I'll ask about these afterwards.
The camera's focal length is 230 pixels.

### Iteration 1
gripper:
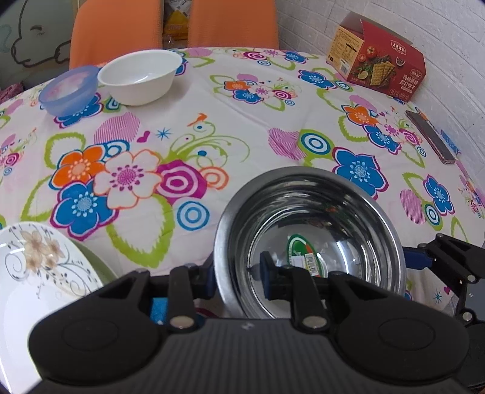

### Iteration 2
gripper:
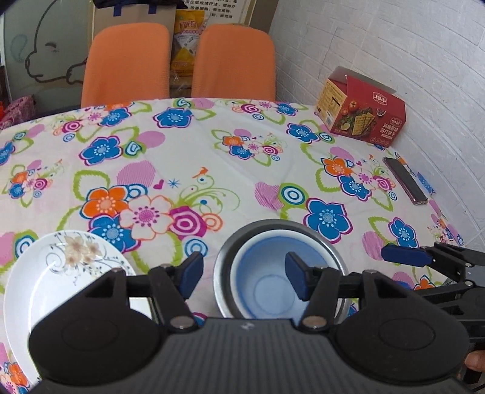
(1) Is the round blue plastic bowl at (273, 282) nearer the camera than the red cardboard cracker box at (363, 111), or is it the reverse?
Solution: the round blue plastic bowl
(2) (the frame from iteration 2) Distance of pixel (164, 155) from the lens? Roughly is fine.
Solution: 35 centimeters
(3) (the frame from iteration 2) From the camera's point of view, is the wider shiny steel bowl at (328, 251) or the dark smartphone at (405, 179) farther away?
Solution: the dark smartphone
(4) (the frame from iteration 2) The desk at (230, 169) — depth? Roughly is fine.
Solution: 36 centimeters
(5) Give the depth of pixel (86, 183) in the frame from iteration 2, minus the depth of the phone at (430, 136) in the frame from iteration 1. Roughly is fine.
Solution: -10 centimeters
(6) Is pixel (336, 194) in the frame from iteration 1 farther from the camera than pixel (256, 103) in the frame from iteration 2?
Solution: no
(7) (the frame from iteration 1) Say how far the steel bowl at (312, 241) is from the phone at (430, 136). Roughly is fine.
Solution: 44 centimeters
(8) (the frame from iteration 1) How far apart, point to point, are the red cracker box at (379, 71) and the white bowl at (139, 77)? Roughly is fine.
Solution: 49 centimeters
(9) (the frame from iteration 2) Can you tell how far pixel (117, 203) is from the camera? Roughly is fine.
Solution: 27 centimeters
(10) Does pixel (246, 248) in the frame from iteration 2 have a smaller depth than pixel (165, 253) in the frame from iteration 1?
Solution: no
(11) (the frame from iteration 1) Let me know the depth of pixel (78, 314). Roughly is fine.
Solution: 5 centimeters
